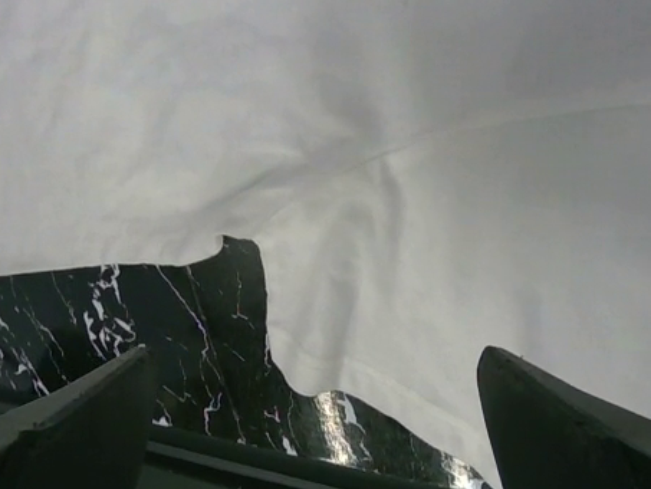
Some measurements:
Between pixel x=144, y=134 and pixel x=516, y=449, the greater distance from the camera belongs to pixel x=144, y=134.
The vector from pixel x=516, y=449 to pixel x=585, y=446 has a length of 3.4 cm.
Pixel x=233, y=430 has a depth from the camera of 32.8 cm.
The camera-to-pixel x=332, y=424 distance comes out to 28.5 cm.
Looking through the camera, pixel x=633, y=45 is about 16.1 cm away.
